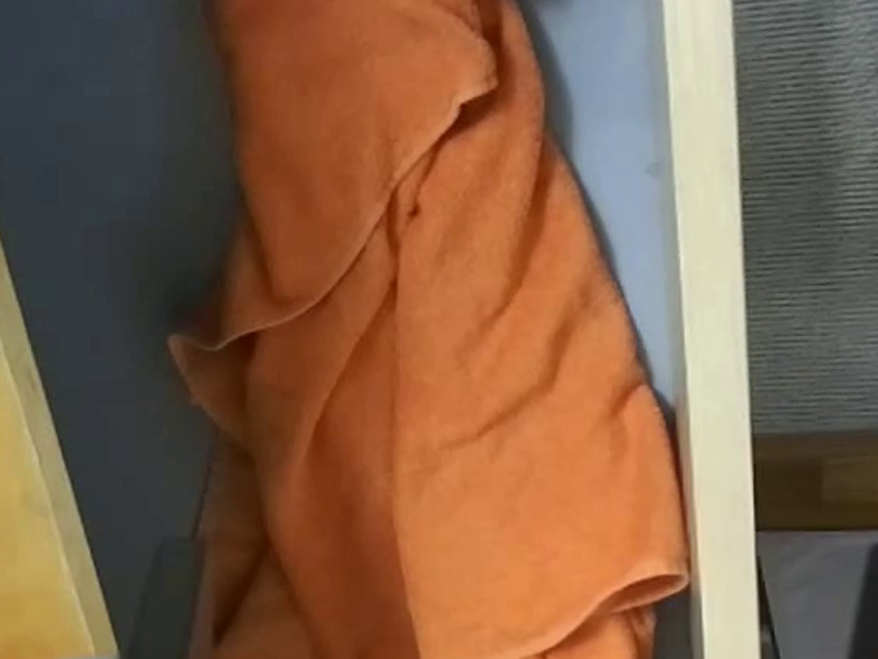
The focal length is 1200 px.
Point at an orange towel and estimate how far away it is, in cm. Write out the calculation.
Position in the image: (443, 505)
Edge pixels: (187, 381), (632, 336)
Span in pixels = √((632 - 187)² + (381 - 336)²) = 447 px
True span ≈ 25.5 cm
Distance = focal length × true span / span in pixels = 1200 × 25.5 / 447 = 68.5 cm
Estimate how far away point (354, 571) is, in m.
0.700
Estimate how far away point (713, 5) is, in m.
0.413
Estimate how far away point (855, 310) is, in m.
1.169
